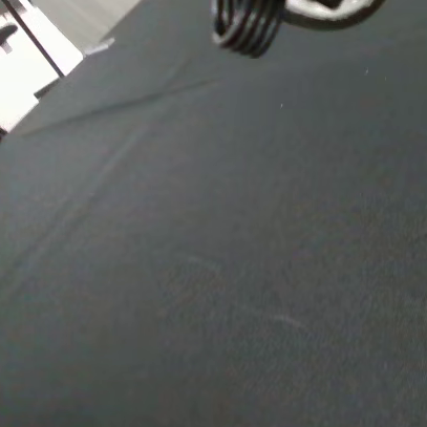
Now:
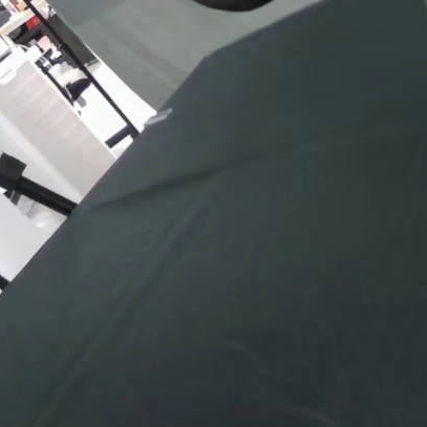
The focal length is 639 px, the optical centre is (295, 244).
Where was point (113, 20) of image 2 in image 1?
out of view
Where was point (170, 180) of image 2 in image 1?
[113, 106]
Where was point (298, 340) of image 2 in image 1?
[256, 249]
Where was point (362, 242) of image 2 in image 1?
[323, 156]
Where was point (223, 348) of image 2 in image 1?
[175, 261]
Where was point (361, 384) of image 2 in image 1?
[323, 286]
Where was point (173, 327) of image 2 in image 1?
[118, 244]
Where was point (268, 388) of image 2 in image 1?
[223, 295]
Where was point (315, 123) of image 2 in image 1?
[271, 47]
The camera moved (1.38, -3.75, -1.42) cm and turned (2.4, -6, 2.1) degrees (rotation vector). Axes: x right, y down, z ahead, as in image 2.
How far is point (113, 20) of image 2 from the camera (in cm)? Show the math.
In image 1: out of view, so can't triangulate
Depth by eye ≈ 222.8 cm
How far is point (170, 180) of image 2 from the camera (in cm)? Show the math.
In image 1: (113, 106)
Lens distortion: small
With the camera's turn undone = (113, 106) rotated by (-2.4, 6, -2.1) degrees = (180, 142)
Disparity in y = 142 − 180 = -38 px
Pixels from centre = 142 − 244 = -102 px
Depth = (focal length × move down − pixels from centre × move ahead) ÷ disparity = (639 × (-3.75) − (-102) × (-1.42)) ÷ (-38) = (-2396.25 − 144.84) ÷ (-38) = -2541.09 ÷ (-38) = 66.9 cm
